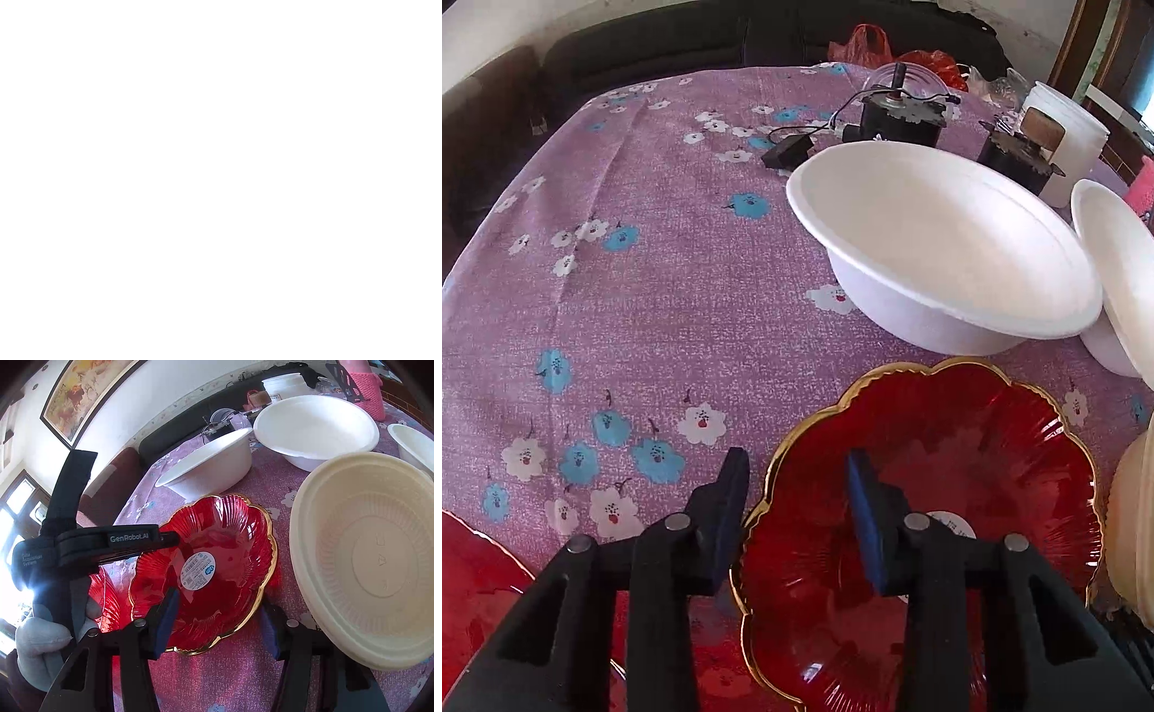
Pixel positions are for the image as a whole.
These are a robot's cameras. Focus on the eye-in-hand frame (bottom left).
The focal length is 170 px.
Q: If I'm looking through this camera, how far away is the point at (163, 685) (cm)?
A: 11.4cm
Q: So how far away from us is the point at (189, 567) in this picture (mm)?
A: 166mm
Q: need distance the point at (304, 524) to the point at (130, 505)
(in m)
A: 0.461m
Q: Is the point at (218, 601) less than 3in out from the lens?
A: no
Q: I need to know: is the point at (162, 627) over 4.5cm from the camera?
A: yes
